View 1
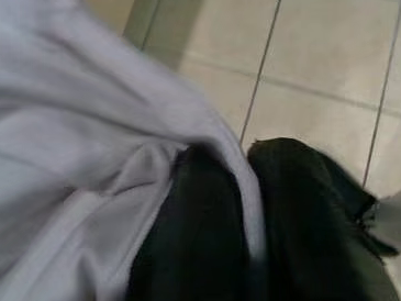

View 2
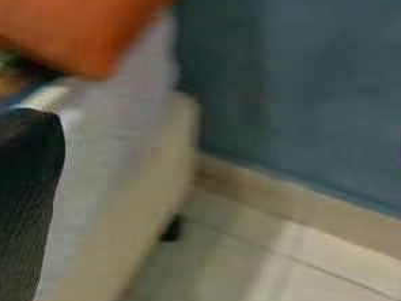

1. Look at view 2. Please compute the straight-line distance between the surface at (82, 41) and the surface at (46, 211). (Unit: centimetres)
roughly 50.3cm
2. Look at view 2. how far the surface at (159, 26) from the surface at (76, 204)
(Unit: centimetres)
roughly 27.8cm
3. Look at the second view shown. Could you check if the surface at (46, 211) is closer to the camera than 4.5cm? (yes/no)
no
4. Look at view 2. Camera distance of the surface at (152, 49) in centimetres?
roughly 75.6cm
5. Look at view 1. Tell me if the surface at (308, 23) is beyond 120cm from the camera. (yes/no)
no
